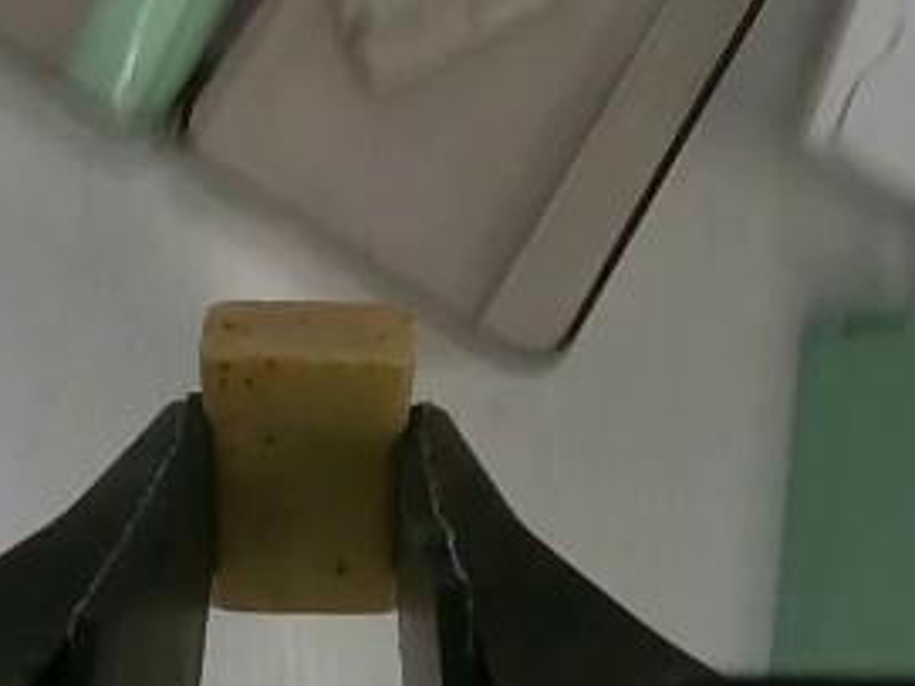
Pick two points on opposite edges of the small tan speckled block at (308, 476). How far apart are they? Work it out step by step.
Real size ≈ 3.5 cm
Endpoints: (308, 302), (308, 613)
Size in pixels = 613 − 302 = 311 px
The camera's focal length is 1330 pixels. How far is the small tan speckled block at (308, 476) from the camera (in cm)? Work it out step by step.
Distance = focal length × real size ÷ size in pixels = 1330 × 3.5 ÷ 311 = 15.0 cm
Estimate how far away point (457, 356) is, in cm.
29.2
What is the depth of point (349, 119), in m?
0.29
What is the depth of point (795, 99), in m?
0.31
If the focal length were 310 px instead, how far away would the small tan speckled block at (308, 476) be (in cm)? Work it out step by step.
Distance = focal length × real size ÷ size in pixels = 310 × 3.5 ÷ 311 = 3.5 cm
